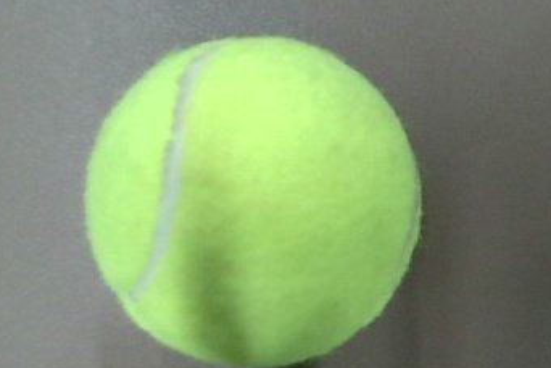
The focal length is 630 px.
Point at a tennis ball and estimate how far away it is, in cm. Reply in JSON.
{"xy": [253, 194], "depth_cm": 10.1}
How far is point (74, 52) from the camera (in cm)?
15.7
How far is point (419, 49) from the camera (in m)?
0.16
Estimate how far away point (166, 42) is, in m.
0.16
